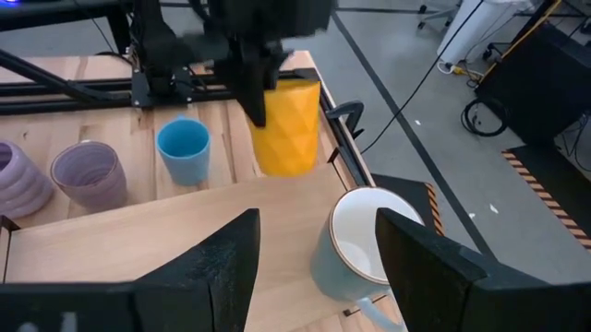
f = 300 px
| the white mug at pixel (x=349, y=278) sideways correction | right 4 cm |
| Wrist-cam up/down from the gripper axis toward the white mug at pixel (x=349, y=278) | down |
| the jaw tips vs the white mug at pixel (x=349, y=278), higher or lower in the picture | higher |
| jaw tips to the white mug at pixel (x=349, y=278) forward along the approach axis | 12 cm |
